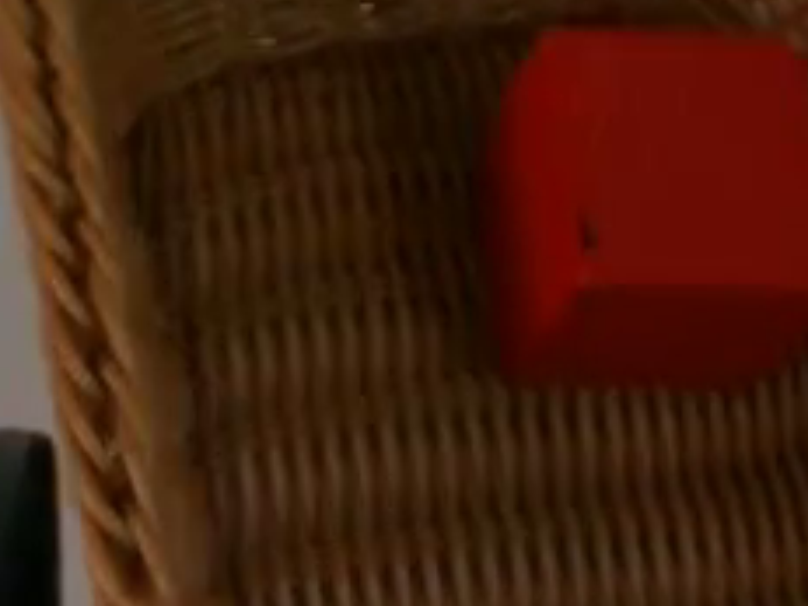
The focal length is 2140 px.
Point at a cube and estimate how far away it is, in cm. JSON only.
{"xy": [662, 229], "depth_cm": 36.6}
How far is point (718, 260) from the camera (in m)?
0.364
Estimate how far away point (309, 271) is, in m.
0.412
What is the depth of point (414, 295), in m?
0.413
